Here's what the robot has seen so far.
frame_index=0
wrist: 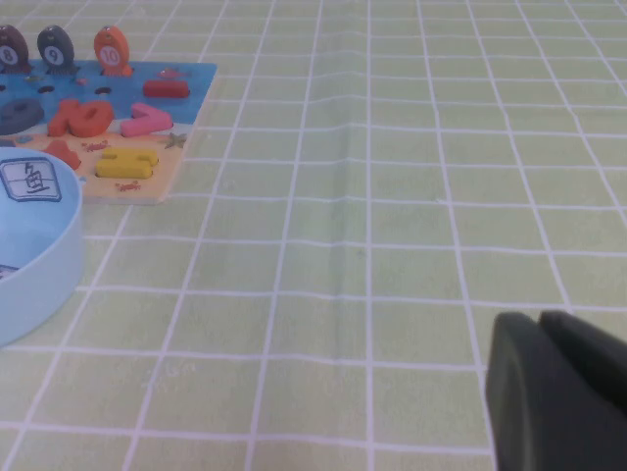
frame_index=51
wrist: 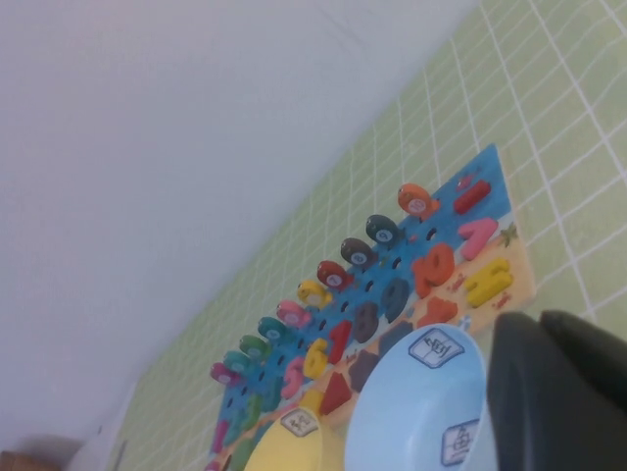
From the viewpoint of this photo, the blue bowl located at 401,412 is 0.406 metres away.
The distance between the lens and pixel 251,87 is 0.806 metres.
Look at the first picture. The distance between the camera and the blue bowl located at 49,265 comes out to 0.268 metres.
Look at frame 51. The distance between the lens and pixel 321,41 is 0.758 metres.
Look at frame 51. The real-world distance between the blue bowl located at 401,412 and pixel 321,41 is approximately 0.514 metres.
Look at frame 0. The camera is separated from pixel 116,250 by 0.329 metres.
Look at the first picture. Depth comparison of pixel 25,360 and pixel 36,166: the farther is pixel 36,166.
